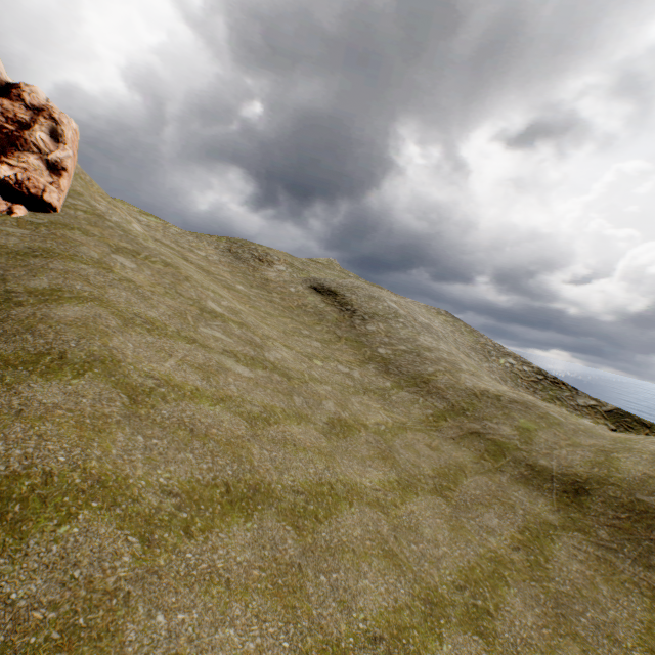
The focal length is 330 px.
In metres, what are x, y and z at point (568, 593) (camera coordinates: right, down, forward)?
(6.28, 6.92, 8.53)

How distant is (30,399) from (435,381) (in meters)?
18.5

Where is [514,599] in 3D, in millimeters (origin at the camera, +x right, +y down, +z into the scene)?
(4529, 6589, 7941)

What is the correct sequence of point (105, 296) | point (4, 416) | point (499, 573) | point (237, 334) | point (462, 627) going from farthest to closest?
point (237, 334) > point (105, 296) > point (499, 573) > point (462, 627) > point (4, 416)

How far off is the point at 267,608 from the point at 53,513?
3.66 m

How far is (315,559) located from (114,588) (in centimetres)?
370

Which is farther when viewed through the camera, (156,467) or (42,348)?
(42,348)

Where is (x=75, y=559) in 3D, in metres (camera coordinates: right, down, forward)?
(-3.47, 3.19, 4.50)

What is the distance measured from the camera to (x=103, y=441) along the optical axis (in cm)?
610

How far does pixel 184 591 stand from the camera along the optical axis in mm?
4977

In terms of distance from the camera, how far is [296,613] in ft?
18.6

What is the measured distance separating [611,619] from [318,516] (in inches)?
302

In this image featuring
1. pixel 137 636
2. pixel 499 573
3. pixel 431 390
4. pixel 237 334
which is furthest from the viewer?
pixel 431 390

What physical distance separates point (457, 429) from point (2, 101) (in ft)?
88.4

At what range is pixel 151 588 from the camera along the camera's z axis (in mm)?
4738

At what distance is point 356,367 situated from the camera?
20031mm

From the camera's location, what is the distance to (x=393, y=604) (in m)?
6.58

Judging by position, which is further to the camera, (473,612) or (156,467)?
(473,612)

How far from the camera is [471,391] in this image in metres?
19.2

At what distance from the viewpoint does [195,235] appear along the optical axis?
3962cm

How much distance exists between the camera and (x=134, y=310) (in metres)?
10.6

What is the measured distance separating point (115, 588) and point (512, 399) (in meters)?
19.6

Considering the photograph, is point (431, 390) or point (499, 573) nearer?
point (499, 573)
